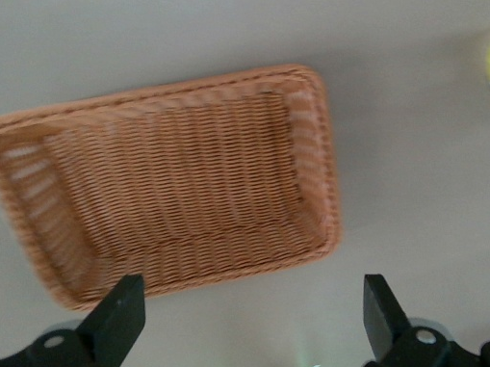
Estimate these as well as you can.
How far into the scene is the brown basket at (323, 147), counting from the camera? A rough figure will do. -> 0.41m
